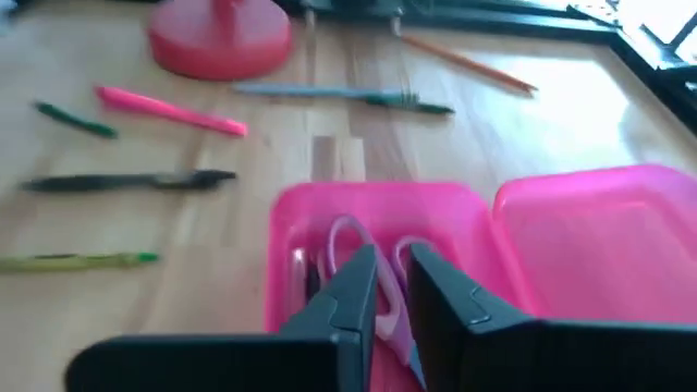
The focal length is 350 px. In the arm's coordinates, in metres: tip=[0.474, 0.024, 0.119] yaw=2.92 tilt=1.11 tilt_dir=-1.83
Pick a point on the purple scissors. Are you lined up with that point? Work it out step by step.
Purple scissors: pixel (393, 330)
Where the gripper would land if it went straight down: (357, 374)
Offset right in the picture ≈ 0.019 m
Offset up in the picture ≈ 0.021 m
Picture right, in the arm's axes = (cos(yaw), sin(yaw)) = (cos(2.92), sin(2.92)) = (-0.976, 0.220)
Picture up, in the arm's axes = (-sin(yaw), cos(yaw)) = (-0.220, -0.976)
Move = offset right * picture right + offset up * picture up = 0.019 * (-0.976, 0.220) + 0.021 * (-0.220, -0.976) = (-0.023, -0.016) m
Goal = tip + move = (0.474, 0.024) + (-0.023, -0.016) = (0.451, 0.008) m
Length of the move = sqrt((-0.023)^2 + (-0.016)^2) = 0.028 m
Lined up (within 0.02 m)? 0.028 >= 0.02, so no
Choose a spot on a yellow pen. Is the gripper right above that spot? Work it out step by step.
Yellow pen: pixel (49, 262)
Where the gripper would land if it went straight down: (357, 374)
Offset right in the picture ≈ -0.184 m
Offset up in the picture ≈ 0.051 m
Picture right, in the arm's axes = (cos(yaw), sin(yaw)) = (cos(2.92), sin(2.92)) = (-0.976, 0.220)
Picture up, in the arm's axes = (-sin(yaw), cos(yaw)) = (-0.220, -0.976)
Move = offset right * picture right + offset up * picture up = -0.184 * (-0.976, 0.220) + 0.051 * (-0.220, -0.976) = (0.168, -0.090) m
Goal = tip + move = (0.474, 0.024) + (0.168, -0.090) = (0.642, -0.066) m
Length of the move = sqrt(0.168^2 + (-0.090)^2) = 0.191 m
Lined up (within 0.02 m)? 0.191 >= 0.02, so no
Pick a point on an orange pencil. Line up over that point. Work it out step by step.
Orange pencil: pixel (441, 52)
Where the gripper would land if it went straight down: (357, 374)
Offset right in the picture ≈ 0.098 m
Offset up in the picture ≈ 0.356 m
Picture right, in the arm's axes = (cos(yaw), sin(yaw)) = (cos(2.92), sin(2.92)) = (-0.976, 0.220)
Picture up, in the arm's axes = (-sin(yaw), cos(yaw)) = (-0.220, -0.976)
Move = offset right * picture right + offset up * picture up = 0.098 * (-0.976, 0.220) + 0.356 * (-0.220, -0.976) = (-0.174, -0.326) m
Goal = tip + move = (0.474, 0.024) + (-0.174, -0.326) = (0.300, -0.302) m
Length of the move = sqrt((-0.174)^2 + (-0.326)^2) = 0.370 m
Already lined up (within 0.02 m)? 0.370 >= 0.02, so no
